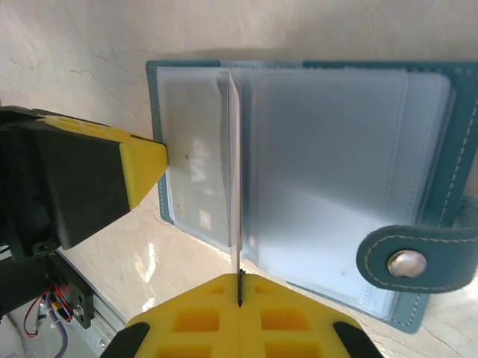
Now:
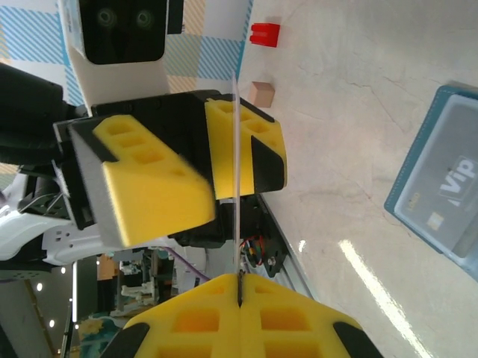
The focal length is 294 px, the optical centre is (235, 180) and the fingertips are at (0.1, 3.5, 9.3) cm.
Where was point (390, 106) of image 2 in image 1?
[115, 90]
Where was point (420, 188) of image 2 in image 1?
[179, 188]
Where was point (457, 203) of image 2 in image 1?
[210, 192]
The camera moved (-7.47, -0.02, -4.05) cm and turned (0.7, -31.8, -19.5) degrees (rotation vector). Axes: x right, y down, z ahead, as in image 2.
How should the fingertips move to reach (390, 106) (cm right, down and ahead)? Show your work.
In image 1: (115, 90)
Lens distortion: small
With the camera's turn undone = (115, 90) rotated by (-0.7, 31.8, 19.5) degrees = (317, 91)
Parallax in x = 317 - 390 = -73 px
Pixels from centre = 317 - 235 = 82 px
Depth = (focal length * move right - pixels from centre * move ahead) / parallax = (294 * (-7.47) - 82 * (-4.05)) / (-73) = (-2196.18 - (-332.1)) / (-73) = -1864.08 / (-73) = 25.5 cm
Right of the camera ≈ 13.6 cm
Down from the camera ≈ -6.5 cm
Offset = (right, down, depth) - fingertips = (13.6, -6.5, 25.5) - (0.1, 3.5, 9.3) = (13.5, -10.0, 16.2) cm
Between the fingers? no
